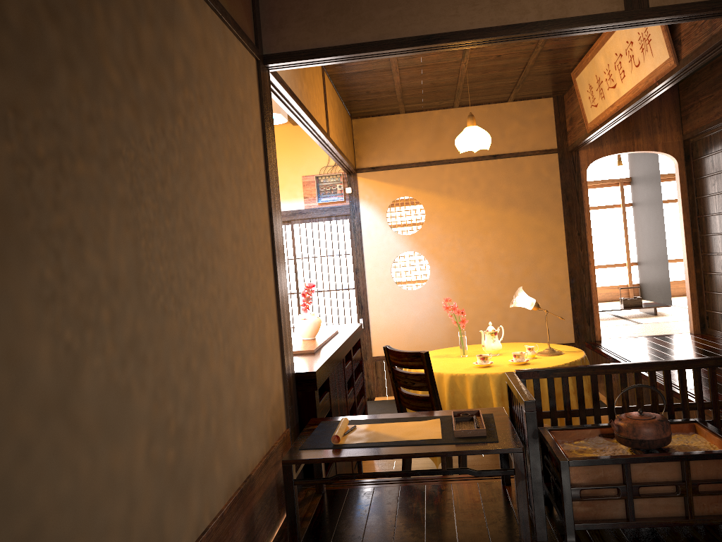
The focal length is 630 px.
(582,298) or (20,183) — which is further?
(582,298)

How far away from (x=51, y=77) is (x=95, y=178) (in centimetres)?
23

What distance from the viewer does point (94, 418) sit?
127 cm

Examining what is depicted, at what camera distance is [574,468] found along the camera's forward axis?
217cm

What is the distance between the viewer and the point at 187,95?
196 centimetres

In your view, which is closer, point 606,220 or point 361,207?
point 361,207

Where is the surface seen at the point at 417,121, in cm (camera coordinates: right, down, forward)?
(61, -141, 675)

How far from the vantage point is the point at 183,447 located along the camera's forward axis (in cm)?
170

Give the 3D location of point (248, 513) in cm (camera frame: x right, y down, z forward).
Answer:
(-39, 90, 216)

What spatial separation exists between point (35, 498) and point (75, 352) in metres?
0.27

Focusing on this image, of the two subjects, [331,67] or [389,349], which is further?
[331,67]

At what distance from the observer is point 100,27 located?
144cm

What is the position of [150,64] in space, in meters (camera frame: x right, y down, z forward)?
(-0.57, -0.51, 1.70)

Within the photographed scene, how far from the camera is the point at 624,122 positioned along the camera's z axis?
6522mm

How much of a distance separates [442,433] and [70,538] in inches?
61.9

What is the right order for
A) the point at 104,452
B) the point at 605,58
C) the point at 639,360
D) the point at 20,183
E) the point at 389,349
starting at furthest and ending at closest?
the point at 639,360
the point at 605,58
the point at 389,349
the point at 104,452
the point at 20,183

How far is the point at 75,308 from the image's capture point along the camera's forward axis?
124cm

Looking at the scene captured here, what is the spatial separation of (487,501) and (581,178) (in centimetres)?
471

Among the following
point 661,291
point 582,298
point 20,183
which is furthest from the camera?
point 661,291

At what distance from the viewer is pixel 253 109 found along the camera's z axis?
274 cm

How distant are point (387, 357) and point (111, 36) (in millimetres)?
2682

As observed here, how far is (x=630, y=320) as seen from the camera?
8.00m

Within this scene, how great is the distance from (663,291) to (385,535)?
8464 mm
